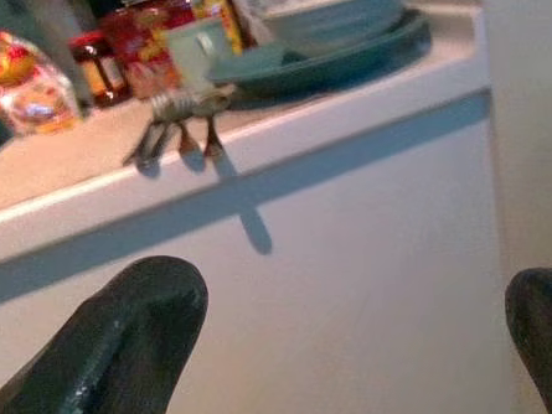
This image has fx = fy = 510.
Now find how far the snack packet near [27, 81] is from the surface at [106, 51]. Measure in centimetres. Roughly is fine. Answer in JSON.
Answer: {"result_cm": 12}
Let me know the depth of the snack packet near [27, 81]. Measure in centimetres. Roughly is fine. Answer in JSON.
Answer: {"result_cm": 73}
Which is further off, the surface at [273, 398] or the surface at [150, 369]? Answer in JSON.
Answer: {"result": "surface at [273, 398]"}
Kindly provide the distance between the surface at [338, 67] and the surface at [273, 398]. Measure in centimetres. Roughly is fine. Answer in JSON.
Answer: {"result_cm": 36}
